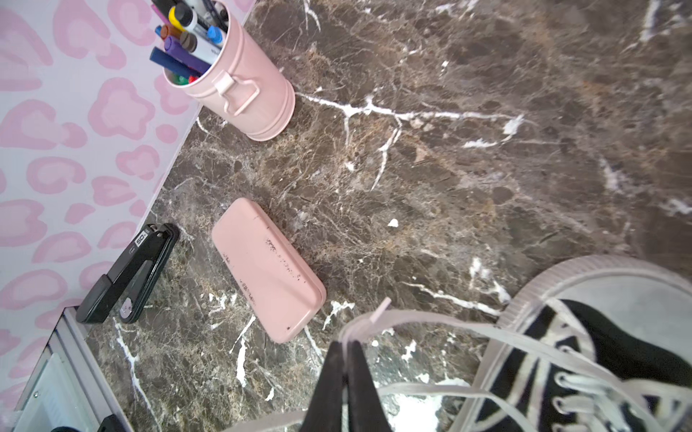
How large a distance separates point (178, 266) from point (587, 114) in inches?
20.05

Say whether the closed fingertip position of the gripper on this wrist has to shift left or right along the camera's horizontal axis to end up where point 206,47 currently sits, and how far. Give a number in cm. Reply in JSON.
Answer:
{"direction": "left", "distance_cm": 12.4}

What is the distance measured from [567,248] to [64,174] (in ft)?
2.106

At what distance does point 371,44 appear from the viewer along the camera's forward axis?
306 mm

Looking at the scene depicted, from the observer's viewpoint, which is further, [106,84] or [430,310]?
[106,84]

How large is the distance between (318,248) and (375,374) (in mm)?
134

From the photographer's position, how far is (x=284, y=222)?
30.7 cm

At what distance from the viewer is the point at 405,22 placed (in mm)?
294

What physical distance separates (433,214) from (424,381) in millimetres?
148

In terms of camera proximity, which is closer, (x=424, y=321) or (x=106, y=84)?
(x=424, y=321)

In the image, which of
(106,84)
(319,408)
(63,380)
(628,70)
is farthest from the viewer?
(63,380)

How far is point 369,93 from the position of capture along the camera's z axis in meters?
0.294

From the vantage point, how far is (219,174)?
36.2 centimetres

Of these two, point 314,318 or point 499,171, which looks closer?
point 499,171

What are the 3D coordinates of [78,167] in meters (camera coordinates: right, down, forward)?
(-0.416, -0.073, 0.377)

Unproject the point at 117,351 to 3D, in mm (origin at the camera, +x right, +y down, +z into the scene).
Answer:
(-357, 197, 378)

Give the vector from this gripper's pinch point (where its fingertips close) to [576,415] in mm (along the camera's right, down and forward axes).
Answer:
(141, 62, 51)

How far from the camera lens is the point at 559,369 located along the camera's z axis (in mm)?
159

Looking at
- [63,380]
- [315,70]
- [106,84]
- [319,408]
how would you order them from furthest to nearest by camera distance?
1. [63,380]
2. [106,84]
3. [315,70]
4. [319,408]

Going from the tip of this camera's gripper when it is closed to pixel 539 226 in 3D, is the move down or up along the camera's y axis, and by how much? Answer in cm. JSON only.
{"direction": "up", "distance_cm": 4.2}

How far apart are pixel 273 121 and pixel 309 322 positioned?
0.236m

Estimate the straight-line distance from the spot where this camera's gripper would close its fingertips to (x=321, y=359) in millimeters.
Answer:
193

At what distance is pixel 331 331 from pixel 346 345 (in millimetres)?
187

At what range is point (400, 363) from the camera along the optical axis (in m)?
0.234

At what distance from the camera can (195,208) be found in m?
0.368

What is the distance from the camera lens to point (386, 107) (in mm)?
283

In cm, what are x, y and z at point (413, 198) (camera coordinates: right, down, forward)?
(7.2, -1.8, 25.5)
